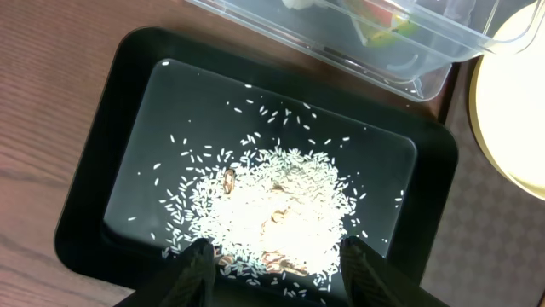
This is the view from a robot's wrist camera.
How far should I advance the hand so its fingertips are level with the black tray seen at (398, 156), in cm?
Still 15.4 centimeters.

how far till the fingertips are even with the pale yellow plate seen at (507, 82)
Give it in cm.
It's 18.7 centimeters.

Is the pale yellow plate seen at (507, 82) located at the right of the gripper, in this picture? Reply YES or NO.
YES

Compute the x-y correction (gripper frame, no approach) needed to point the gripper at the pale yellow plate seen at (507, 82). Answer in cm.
Move the gripper 21.7 centimeters to the right and 2.0 centimeters up.

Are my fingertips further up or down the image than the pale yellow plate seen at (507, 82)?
In the image, the fingertips appear further down.

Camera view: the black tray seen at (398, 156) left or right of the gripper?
I'd say right.

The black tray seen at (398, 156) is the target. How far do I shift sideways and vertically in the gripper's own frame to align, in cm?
Aligning the claw with the black tray seen at (398, 156) in the gripper frame takes 11.3 centimeters to the right and 4.0 centimeters down.

